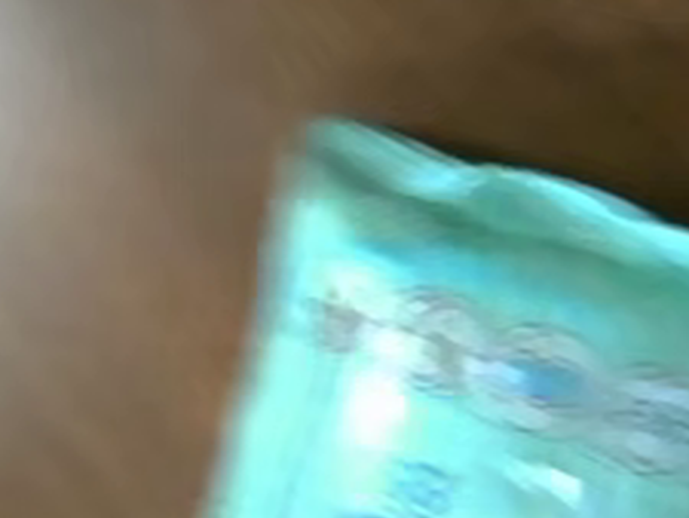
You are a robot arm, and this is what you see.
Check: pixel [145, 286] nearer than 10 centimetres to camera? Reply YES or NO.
NO
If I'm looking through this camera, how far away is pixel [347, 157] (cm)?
17.4 centimetres
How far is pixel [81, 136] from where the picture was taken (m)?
0.195 metres
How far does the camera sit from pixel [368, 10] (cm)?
17.7 centimetres
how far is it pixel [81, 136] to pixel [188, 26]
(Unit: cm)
3.1 centimetres
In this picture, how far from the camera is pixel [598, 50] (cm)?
16.7 centimetres
